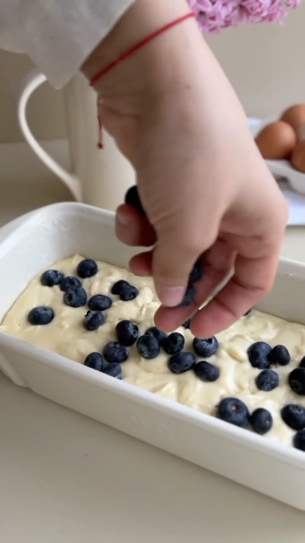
Straight-line distance, the mug handle at column 31, row 140 to the red string bracelet at column 128, row 54 in m? Answer in JSON.
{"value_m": 0.286}
i need the depth for the white ceramic mug
Measure in m. Answer in JSON.
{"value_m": 0.648}
nearer the camera? the mug handle or the red string bracelet
Answer in JSON.
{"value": "red string bracelet"}
Which one's further back, the point at column 30, row 404 or the point at column 228, row 163? Answer in JSON.
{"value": "point at column 30, row 404"}
How far do you reckon the point at column 228, row 163 is from the white ceramic mug at column 85, row 152 in m? Answer in JSON.
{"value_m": 0.295}
Which one is deeper in the image, the point at column 14, row 304 or the point at column 201, row 146? Answer in JSON.
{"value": "point at column 14, row 304"}
Measure the point at column 201, row 146 to the point at column 30, row 404, straight line. Measure in m. Answer in JSON.
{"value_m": 0.262}
